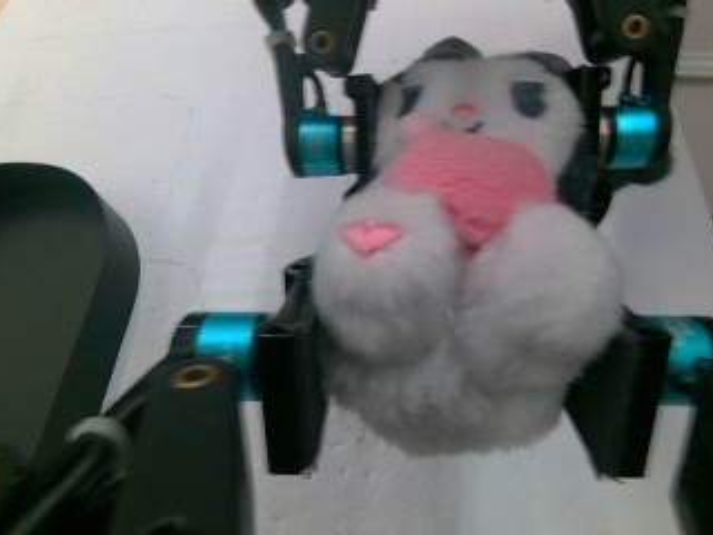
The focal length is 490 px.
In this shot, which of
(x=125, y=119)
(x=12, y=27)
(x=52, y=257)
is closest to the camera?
(x=52, y=257)

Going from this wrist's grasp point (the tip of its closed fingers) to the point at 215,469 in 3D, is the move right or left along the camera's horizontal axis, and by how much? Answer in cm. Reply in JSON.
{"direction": "left", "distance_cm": 3.3}

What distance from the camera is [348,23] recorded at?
0.105m

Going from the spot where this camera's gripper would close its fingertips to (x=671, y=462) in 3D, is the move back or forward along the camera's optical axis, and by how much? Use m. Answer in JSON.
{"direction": "forward", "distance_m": 0.074}

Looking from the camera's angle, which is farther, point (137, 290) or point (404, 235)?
point (137, 290)

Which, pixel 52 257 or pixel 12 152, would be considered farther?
pixel 12 152

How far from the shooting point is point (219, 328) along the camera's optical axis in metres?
0.084

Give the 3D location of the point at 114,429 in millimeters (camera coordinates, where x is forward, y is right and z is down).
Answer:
(67, -32, 22)

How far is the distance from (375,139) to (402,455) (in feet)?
0.477

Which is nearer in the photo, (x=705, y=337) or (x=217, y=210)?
(x=705, y=337)

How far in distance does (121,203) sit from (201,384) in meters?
0.265

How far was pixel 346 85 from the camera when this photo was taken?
112mm

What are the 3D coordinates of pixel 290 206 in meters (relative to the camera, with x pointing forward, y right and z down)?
(0.278, -0.037, -0.035)

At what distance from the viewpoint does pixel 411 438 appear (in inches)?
3.11

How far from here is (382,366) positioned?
0.076 meters

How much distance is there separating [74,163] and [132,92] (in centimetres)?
6.6

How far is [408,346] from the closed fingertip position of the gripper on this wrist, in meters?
0.042

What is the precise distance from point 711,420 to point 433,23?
13.10 inches

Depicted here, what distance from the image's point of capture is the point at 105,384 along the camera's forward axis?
240 mm

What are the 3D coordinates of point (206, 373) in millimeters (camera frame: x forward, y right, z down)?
(71, -21, 15)

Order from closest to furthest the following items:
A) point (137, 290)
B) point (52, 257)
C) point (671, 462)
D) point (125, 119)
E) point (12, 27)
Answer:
point (671, 462), point (137, 290), point (52, 257), point (125, 119), point (12, 27)

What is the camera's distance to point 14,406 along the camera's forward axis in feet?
0.814

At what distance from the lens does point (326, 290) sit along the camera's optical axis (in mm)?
73

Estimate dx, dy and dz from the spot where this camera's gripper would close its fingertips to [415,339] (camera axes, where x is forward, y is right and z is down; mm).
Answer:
(-41, -9, 3)

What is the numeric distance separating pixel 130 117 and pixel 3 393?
0.185 metres

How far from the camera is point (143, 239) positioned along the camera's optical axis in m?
0.284

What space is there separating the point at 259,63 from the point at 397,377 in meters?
0.318
